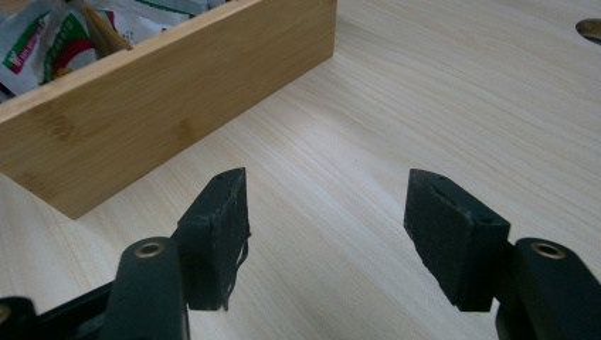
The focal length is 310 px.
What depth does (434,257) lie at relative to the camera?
83 mm

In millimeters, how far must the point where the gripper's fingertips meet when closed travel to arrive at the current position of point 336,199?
79

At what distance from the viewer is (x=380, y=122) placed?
8.84 inches

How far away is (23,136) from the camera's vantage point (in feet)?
0.456

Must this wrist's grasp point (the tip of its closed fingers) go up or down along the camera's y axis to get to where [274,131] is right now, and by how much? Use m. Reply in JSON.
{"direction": "up", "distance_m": 0.034}

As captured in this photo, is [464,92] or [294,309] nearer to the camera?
[294,309]

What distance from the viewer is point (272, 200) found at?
0.190m

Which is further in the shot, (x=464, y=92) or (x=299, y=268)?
(x=464, y=92)

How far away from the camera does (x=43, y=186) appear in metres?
0.158

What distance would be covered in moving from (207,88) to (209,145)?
0.040 meters

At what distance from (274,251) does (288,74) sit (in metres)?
0.141

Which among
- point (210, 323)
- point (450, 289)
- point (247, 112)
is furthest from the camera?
point (247, 112)

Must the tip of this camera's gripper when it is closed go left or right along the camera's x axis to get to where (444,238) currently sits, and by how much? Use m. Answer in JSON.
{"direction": "right", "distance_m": 0.028}

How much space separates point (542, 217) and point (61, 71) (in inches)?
11.52

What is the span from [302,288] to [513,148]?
0.171 metres

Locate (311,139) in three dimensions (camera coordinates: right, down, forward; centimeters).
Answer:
(0.8, -2.1, 21.7)

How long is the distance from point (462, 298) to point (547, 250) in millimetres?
21

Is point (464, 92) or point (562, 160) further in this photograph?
point (464, 92)

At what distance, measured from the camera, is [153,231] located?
0.588 feet

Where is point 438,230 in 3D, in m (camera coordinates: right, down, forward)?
(0.036, 0.016, 0.081)

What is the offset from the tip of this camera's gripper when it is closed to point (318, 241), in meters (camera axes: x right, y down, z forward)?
(0.001, 0.034, 0.062)

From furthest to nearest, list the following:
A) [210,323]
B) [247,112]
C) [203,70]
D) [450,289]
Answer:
[247,112]
[203,70]
[210,323]
[450,289]

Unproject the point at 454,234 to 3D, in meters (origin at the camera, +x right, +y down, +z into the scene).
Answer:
(0.037, 0.016, 0.074)

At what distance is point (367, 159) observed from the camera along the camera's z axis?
8.11 inches

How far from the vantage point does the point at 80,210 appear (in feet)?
0.601

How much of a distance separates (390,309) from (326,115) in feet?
0.449

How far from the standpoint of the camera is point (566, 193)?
18.8 centimetres
